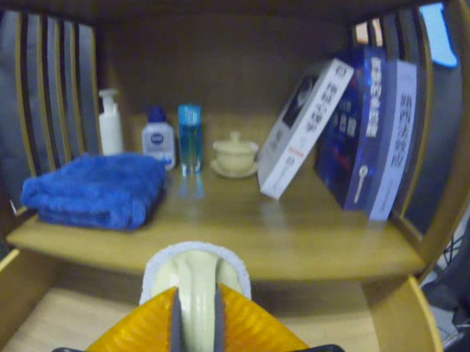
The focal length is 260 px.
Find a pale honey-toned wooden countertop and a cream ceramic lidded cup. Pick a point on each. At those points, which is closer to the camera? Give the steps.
Pale honey-toned wooden countertop: pixel (241, 243), depth ≈ 29.1 cm
Cream ceramic lidded cup: pixel (234, 153), depth ≈ 42.9 cm
Comparison: 29.1 < 42.9
Closer to the camera: pale honey-toned wooden countertop
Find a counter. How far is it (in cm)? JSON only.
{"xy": [287, 243], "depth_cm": 28.6}
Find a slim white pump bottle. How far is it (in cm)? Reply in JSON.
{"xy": [111, 123], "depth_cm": 46.7}
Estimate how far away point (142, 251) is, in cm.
27.9
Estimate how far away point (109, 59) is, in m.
0.48
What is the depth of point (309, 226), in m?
0.32
